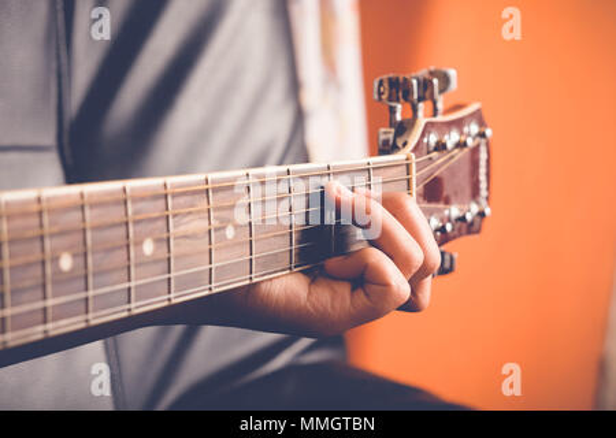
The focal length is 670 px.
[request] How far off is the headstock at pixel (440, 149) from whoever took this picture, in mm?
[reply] The depth is 318 mm.
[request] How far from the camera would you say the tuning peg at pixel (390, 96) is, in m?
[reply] Somewhere near 0.327 m.
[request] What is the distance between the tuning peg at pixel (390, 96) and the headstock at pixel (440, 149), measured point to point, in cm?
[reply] I get 3.6 cm.
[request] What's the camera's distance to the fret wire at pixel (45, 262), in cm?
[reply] It's 21.6 cm away.
